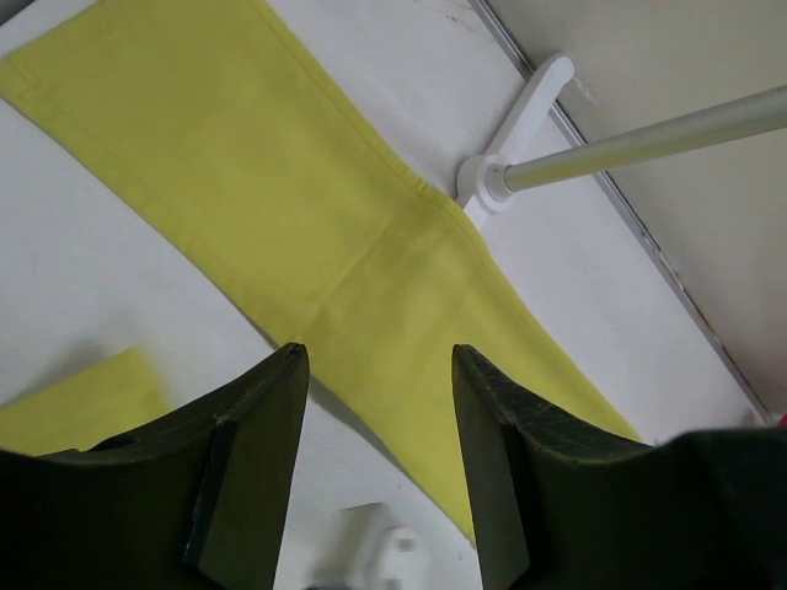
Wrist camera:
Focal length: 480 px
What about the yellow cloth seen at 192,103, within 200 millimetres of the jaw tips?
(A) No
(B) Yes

A

